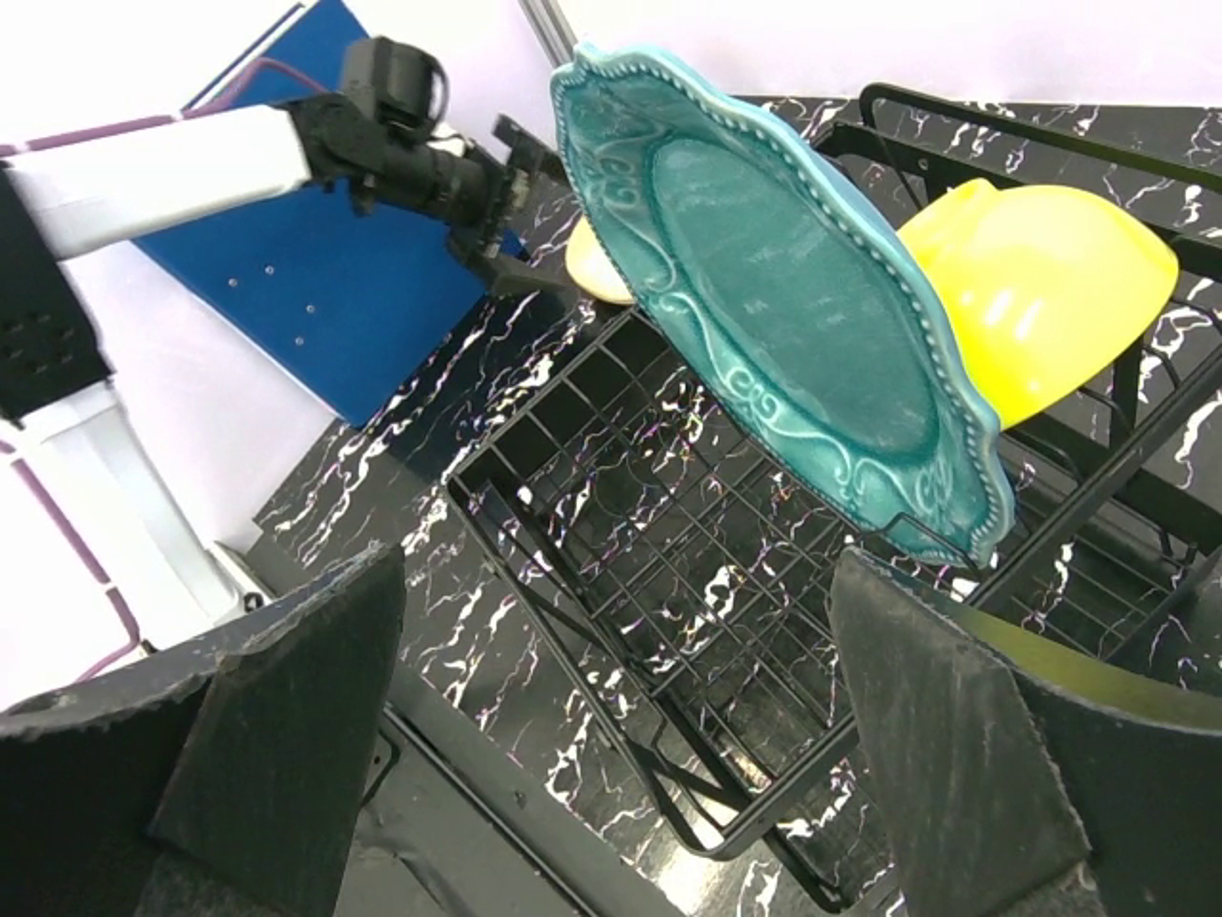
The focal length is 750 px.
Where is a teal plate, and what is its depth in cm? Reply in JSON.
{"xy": [760, 262], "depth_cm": 24.3}
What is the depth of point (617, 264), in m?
0.321
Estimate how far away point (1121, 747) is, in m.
0.062
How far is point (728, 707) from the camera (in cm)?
49.2
